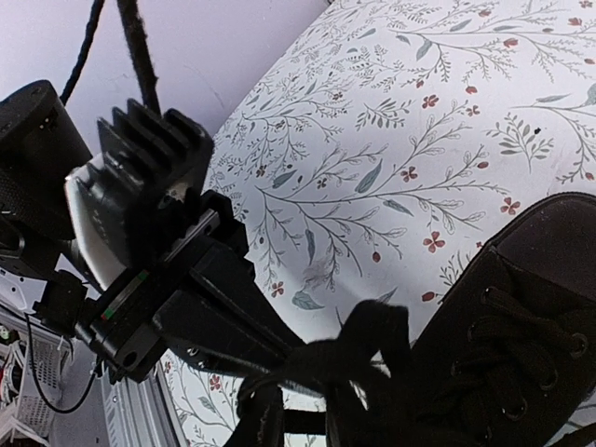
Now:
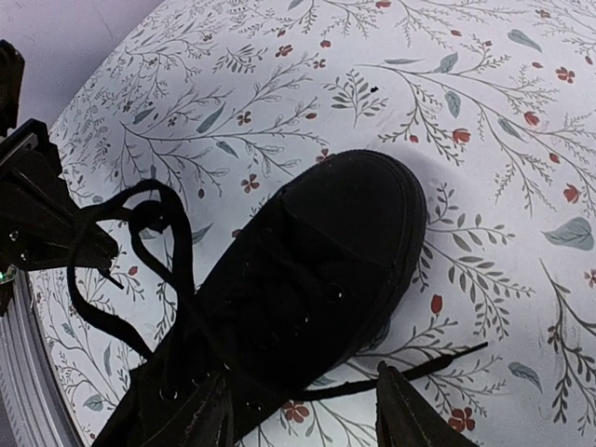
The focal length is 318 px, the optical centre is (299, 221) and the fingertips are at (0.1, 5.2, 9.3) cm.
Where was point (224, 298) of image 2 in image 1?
[454, 368]
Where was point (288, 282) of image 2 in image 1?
[532, 341]
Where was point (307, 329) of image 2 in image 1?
[554, 388]
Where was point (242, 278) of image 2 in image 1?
[469, 343]
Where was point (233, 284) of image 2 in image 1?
[457, 352]
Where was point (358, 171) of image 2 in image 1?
[575, 215]
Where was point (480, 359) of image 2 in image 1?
out of view
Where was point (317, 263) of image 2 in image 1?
[557, 315]
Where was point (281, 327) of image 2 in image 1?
[530, 389]
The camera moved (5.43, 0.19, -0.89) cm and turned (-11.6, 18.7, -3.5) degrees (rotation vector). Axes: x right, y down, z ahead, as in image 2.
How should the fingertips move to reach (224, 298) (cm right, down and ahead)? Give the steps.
Match in image 1: (454, 368)
Lens distortion: too large to triangulate
Depth by eye ≈ 14.4 cm
Right of the camera ≈ -3.5 cm
Down from the camera ≈ 3.6 cm
From the fingertips = (right, down, depth) − fingertips = (-3.5, 3.6, 14.4) − (0.1, 5.2, 9.3) = (-3.6, -1.6, 5.1) cm
Between the fingers? no
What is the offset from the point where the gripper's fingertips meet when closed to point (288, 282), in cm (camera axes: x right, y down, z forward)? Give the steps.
Match in image 1: (532, 341)
Lens distortion: too large to triangulate
Depth by eye ≈ 12.8 cm
Right of the camera = (x − centre x) × depth ÷ focal length = (288 − 299) × 12.8 ÷ 318 = -0.4 cm
Down from the camera = (y − centre y) × depth ÷ focal length = (282 − 221) × 12.8 ÷ 318 = 2.5 cm
From the fingertips = (right, down, depth) − fingertips = (-0.4, 2.5, 12.8) − (0.1, 5.2, 9.3) = (-0.5, -2.7, 3.5) cm
Between the fingers? no
